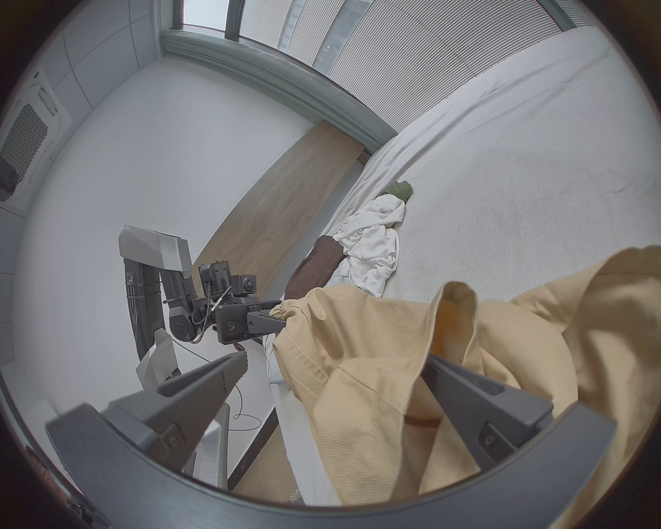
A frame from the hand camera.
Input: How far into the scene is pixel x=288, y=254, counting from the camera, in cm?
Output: 93.9 cm.
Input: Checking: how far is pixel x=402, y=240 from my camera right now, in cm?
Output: 32.3 cm.
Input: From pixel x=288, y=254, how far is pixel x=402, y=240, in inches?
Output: 28.1 in.
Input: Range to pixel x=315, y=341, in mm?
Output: 156 mm.
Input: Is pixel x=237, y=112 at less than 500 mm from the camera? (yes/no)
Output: No.
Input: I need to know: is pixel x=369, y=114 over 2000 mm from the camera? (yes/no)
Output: No.
